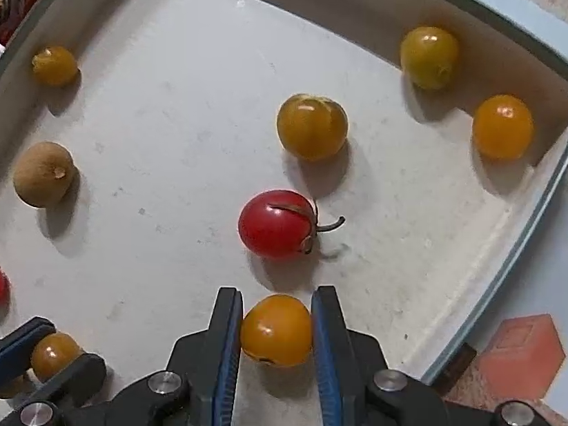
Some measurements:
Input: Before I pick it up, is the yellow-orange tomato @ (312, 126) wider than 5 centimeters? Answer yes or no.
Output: no
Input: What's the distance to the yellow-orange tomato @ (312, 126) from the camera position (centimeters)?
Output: 12.8 centimeters
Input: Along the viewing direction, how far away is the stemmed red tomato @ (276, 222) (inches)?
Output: 4.9 inches
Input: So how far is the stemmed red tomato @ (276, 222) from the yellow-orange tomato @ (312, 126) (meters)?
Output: 0.031 meters
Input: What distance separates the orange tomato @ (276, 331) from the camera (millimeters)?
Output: 116 millimeters
